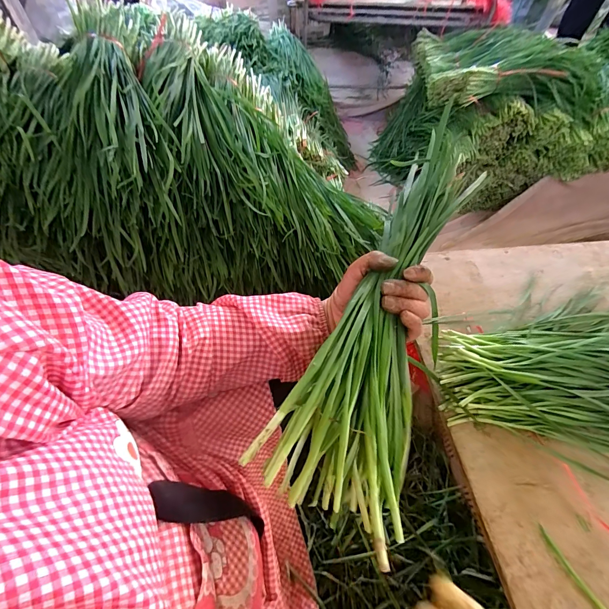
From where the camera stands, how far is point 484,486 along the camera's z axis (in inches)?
14.87

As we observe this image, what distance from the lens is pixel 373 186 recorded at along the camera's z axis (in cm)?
131.7

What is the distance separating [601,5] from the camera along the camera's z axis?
64.27 inches

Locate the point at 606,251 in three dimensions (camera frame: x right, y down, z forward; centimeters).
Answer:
(56.2, -9.8, 59.9)

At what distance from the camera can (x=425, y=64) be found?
4.063 feet

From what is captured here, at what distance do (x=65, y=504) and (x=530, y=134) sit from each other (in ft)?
4.239

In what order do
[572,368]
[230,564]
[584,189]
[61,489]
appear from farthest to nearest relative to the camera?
1. [584,189]
2. [572,368]
3. [230,564]
4. [61,489]

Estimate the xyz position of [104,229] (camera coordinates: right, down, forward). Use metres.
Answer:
(-0.322, -0.122, 0.518)

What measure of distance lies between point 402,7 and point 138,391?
170.3cm

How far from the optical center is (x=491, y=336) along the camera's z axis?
0.450m

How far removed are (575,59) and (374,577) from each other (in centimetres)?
143.9

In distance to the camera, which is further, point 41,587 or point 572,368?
point 572,368

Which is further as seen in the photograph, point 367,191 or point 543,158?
point 367,191

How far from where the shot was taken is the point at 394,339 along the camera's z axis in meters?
0.305

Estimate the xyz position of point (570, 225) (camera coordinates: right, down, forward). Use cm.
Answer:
(98.3, -29.2, 118.6)

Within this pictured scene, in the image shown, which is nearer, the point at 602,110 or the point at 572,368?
the point at 572,368

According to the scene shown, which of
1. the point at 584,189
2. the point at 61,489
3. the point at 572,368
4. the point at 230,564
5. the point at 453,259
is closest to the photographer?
the point at 61,489

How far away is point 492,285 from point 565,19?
2.206 m

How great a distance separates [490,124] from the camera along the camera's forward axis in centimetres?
96.4

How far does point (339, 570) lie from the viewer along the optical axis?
0.489 m

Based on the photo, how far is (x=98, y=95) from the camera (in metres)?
0.505

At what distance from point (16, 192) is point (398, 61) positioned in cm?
219.5

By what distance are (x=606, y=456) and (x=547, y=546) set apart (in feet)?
0.469
